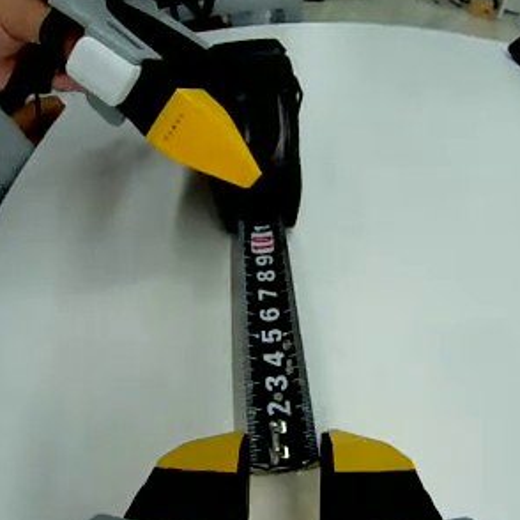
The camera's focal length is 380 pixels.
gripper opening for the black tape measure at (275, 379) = 2.2 cm.
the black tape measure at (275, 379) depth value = 12.2 cm.
